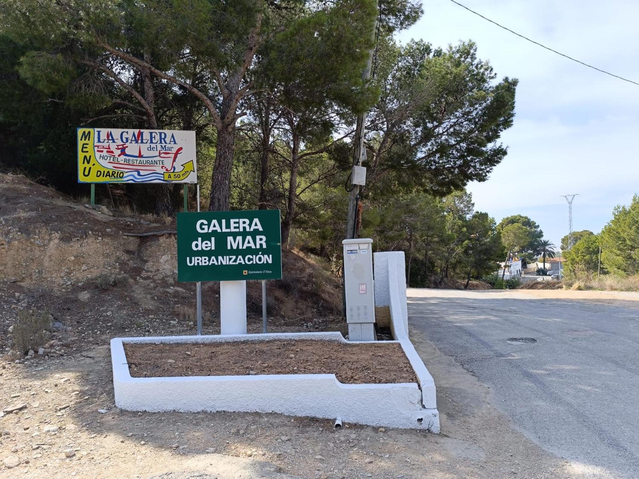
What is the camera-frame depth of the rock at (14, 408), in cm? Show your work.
Edge pixels: (2, 412), (26, 405)
Actual size parallel to the image plane ≈ 26.8 cm
Size in the image = √((26 - 2)² + (412 - 405)²) = 25 px
Focal length ≈ 520 px
Depth = focal length × actual size / size in the image = 520 × 26.8 / 25 = 557.4 cm
